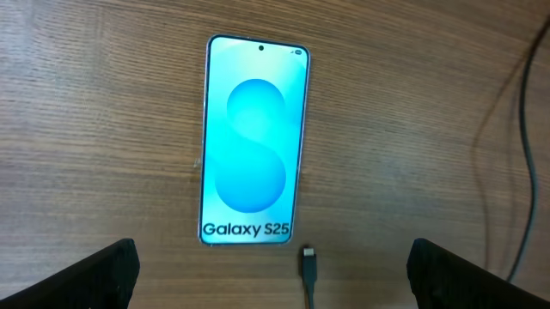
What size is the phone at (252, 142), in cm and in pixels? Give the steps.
Real size ≈ 14.5 cm
Edge pixels: (246, 243), (259, 40)
Size in pixels = √((259 − 246)² + (243 − 40)²) = 203 px
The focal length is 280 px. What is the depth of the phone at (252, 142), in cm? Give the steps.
Distance = focal length × real size / size in pixels = 280 × 14.5 / 203 = 20.0 cm
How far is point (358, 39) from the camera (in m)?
0.21
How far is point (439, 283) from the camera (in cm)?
8.0
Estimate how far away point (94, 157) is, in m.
0.18
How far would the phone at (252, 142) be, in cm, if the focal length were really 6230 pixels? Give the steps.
Distance = focal length × real size / size in pixels = 6230 × 14.5 / 203 = 445.0 cm
